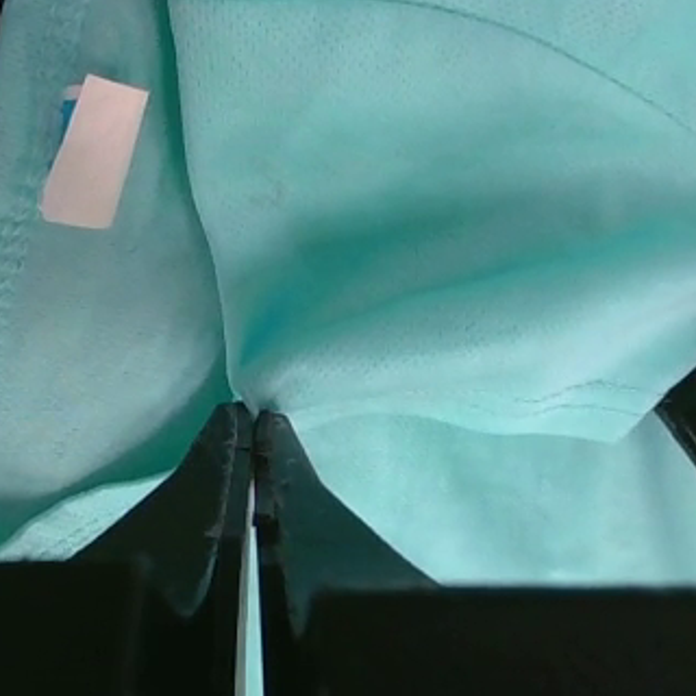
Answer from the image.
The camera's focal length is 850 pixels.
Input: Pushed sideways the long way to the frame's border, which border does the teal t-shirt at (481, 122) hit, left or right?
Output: left
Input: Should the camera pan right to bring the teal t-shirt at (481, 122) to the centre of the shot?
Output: yes
